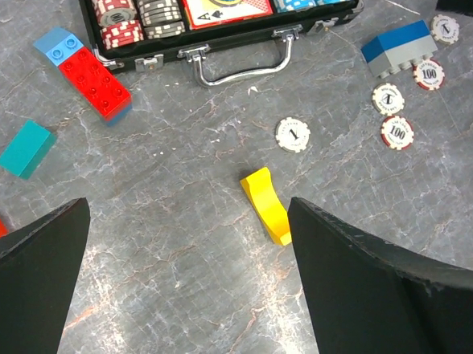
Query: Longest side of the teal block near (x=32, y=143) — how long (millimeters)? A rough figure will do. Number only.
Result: 50
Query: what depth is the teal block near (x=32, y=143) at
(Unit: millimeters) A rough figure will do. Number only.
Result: 322
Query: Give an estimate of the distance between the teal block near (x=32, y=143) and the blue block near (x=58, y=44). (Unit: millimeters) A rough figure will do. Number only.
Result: 94
